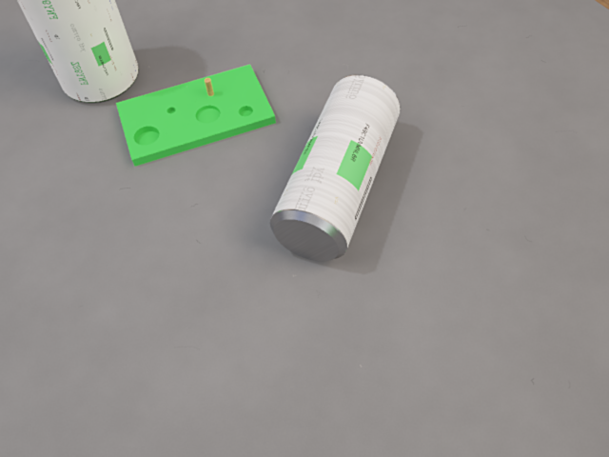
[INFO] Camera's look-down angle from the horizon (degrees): 56
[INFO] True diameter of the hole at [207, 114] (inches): 0.8
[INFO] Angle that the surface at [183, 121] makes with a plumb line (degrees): 90
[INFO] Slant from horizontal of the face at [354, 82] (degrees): 15
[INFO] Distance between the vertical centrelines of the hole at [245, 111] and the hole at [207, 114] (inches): 1.2
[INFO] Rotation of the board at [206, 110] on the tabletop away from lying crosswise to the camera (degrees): 20
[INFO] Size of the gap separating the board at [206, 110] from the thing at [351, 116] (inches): 1.7
